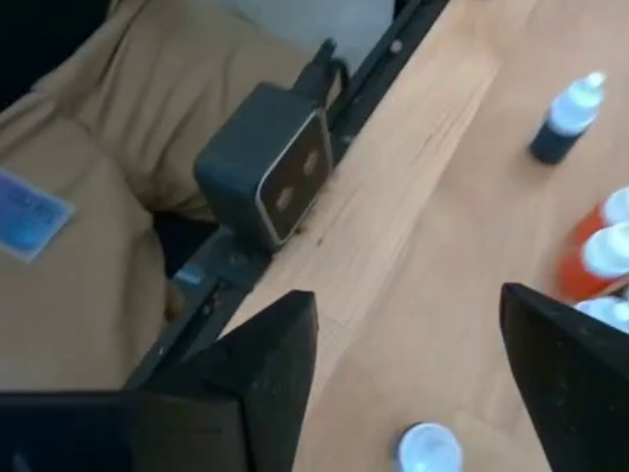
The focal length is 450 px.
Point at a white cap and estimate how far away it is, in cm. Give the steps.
Position in the image: (428, 448)
Endpoints: (397, 446), (461, 446)
Size in the image = 461 − 397 = 64 px
Actual size ≈ 1.8 cm
Depth = focal length × actual size / size in the image = 450 × 1.8 / 64 = 12.7 cm
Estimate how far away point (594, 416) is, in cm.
7.0
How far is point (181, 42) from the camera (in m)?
0.54
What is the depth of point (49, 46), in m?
0.47
